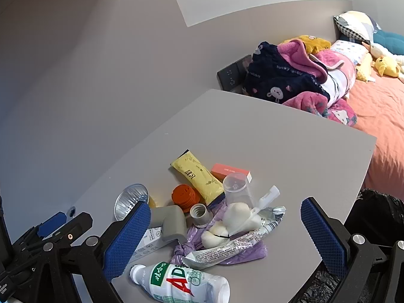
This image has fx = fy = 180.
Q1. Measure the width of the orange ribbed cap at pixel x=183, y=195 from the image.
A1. Approx. 36 mm.

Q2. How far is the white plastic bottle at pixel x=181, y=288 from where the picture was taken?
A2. Approx. 157 mm.

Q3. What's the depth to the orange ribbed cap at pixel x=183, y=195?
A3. Approx. 267 mm.

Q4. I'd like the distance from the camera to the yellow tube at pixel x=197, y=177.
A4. Approx. 294 mm.

